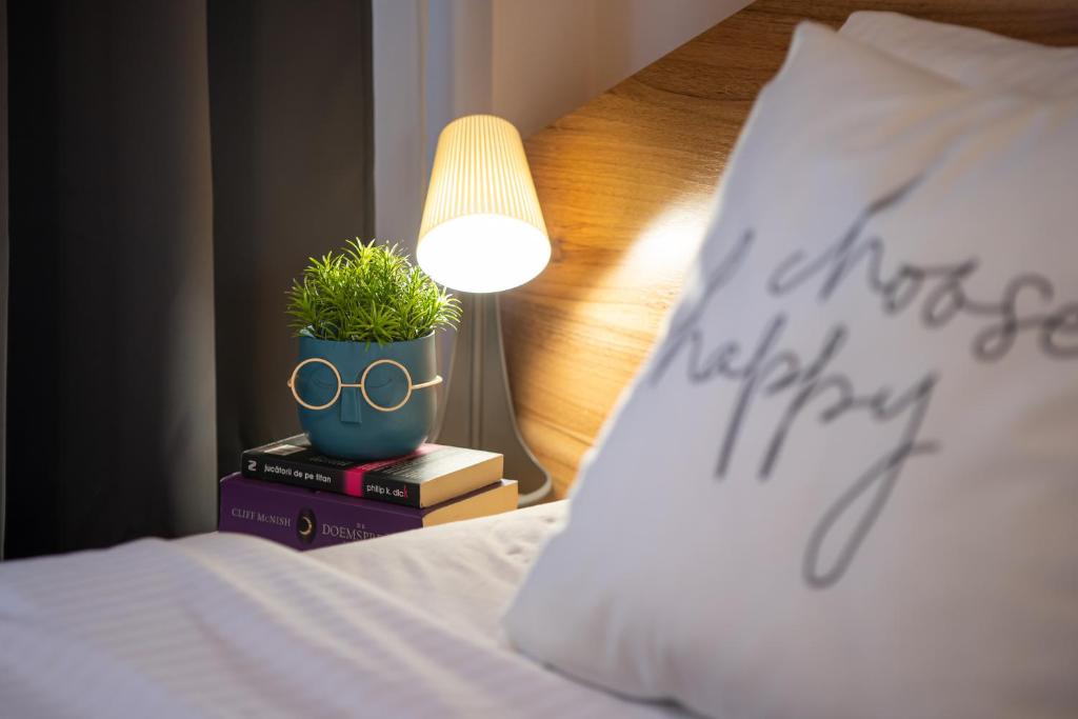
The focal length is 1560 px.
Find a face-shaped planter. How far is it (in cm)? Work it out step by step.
Location: (365, 396)
Endpoints: (294, 394), (436, 397)
Span in the image = √((436 - 294)² + (397 - 394)²) = 142 px
True span ≈ 11.2 cm
Depth = focal length × true span / span in the image = 1560 × 11.2 / 142 = 123.0 cm
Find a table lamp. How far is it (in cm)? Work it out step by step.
Location: (481, 267)
Endpoints: (475, 116), (523, 503)
Span in the image = √((523 - 475)² + (503 - 116)²) = 390 px
True span ≈ 32.3 cm
Depth = focal length × true span / span in the image = 1560 × 32.3 / 390 = 129.2 cm
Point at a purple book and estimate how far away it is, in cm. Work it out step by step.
Location: (341, 511)
Endpoints: (220, 513), (515, 506)
Span in the image = √((515 - 220)² + (513 - 506)²) = 295 px
True span ≈ 23.0 cm
Depth = focal length × true span / span in the image = 1560 × 23.0 / 295 = 121.6 cm
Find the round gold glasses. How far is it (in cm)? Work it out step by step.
Location: (359, 384)
Endpoints: (287, 383), (440, 383)
Span in the image = 440 - 287 = 153 px
True span ≈ 11.8 cm
Depth = focal length × true span / span in the image = 1560 × 11.8 / 153 = 120.3 cm
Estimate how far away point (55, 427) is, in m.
1.30
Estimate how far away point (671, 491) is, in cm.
71.6
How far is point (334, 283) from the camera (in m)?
1.23
